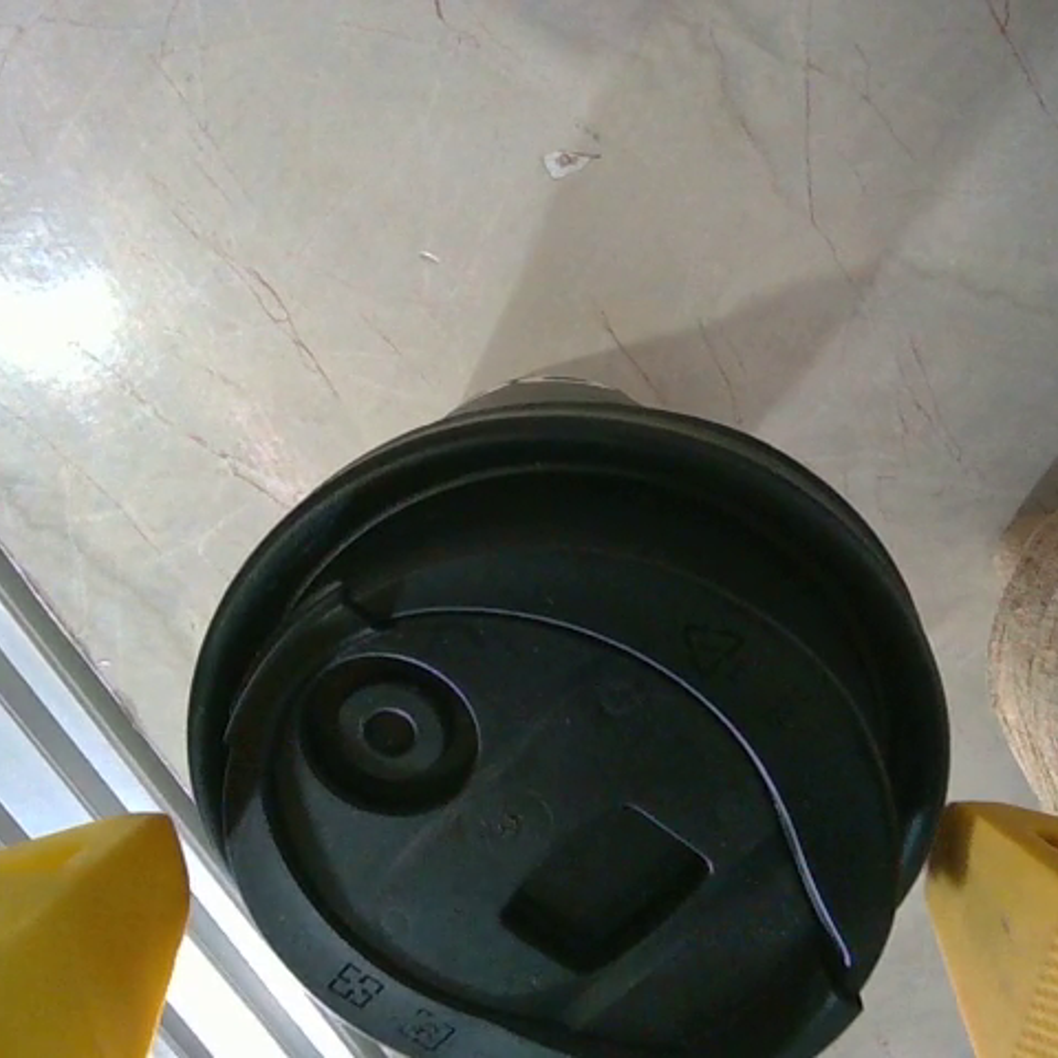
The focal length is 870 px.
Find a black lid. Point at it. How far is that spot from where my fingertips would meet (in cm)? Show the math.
Where the fingertips would meet: at (554, 858), depth: about 9.3 cm
Black lid: at (567, 726), depth: about 8.7 cm
Forward = object depth - fingertip depth = 8.7 - 9.3 = -0.6 cm
Right of the fingertips: about 0.1 cm
Down from the fingertips: about -1.6 cm
Total distance = sqrt(forward^2 + right^2 + down^2) = sqrt((-0.6)^2 + 0.1^2 + (-1.6)^2) = 1.7 cm
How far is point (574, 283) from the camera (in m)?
0.191
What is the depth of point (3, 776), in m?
0.234
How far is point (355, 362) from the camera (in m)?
0.197
